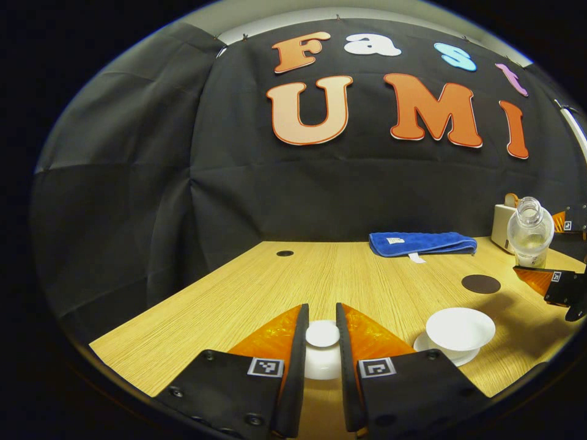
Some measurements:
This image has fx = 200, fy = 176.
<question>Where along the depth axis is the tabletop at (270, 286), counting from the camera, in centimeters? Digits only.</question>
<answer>38.0</answer>
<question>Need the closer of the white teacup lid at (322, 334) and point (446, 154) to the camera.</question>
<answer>white teacup lid at (322, 334)</answer>
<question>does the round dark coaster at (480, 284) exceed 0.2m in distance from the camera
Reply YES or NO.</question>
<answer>YES.</answer>
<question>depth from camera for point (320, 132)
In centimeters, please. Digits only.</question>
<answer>58.3</answer>
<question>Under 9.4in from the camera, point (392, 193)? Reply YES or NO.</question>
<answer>NO.</answer>
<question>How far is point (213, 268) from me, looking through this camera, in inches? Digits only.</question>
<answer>30.3</answer>
